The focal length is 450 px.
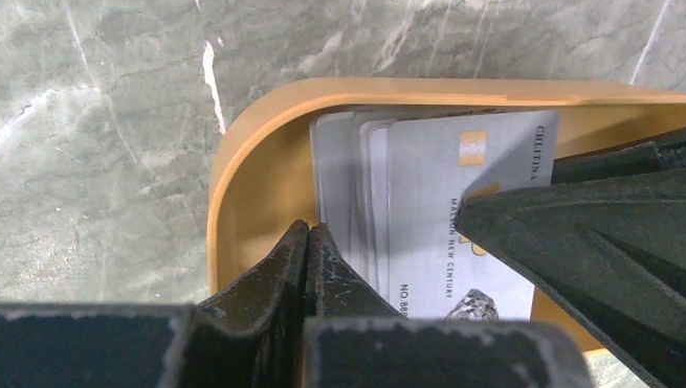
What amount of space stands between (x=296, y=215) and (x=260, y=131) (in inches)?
2.19

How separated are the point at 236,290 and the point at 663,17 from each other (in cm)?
20.1

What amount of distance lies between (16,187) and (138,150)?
0.128 feet

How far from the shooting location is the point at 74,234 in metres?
0.149

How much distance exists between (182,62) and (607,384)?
28.5 centimetres

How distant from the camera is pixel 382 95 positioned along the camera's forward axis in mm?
115

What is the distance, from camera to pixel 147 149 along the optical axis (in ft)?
0.476

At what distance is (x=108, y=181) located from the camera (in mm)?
145

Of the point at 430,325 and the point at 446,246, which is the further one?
the point at 446,246

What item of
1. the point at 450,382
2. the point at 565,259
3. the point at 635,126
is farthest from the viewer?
the point at 635,126

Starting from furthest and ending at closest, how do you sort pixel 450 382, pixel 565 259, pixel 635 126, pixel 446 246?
1. pixel 635 126
2. pixel 446 246
3. pixel 565 259
4. pixel 450 382

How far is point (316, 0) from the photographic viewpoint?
5.63 inches

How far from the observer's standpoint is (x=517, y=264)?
0.140 metres

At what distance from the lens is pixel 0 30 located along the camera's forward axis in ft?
0.398

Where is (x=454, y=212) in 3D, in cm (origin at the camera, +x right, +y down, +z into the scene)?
(3.6, 0.6, 14.9)

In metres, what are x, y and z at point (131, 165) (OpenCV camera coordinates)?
(-0.069, -0.009, 0.146)

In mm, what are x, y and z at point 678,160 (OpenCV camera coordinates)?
(94, -10, 128)

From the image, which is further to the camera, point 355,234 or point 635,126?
point 635,126

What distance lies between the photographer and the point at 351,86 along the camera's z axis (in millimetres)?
124

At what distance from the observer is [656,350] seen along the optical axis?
0.402 ft

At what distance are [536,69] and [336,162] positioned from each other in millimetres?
92

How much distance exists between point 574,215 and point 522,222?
0.014 m

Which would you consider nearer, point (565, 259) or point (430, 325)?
point (430, 325)
